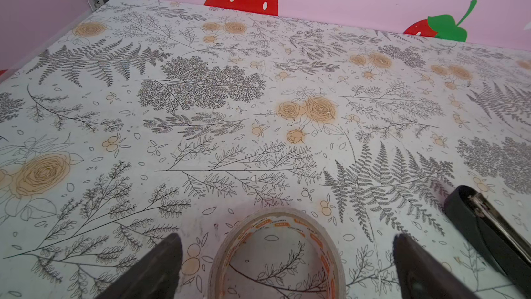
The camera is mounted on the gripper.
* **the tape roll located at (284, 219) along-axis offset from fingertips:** 6 centimetres
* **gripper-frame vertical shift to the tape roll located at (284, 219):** down by 6 centimetres
